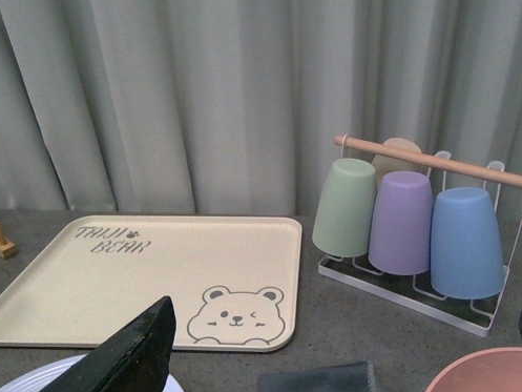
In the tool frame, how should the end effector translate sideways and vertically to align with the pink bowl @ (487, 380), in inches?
Right by 5.6 inches / down by 8.7 inches.
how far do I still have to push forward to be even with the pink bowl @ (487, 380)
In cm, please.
15.1 centimetres.
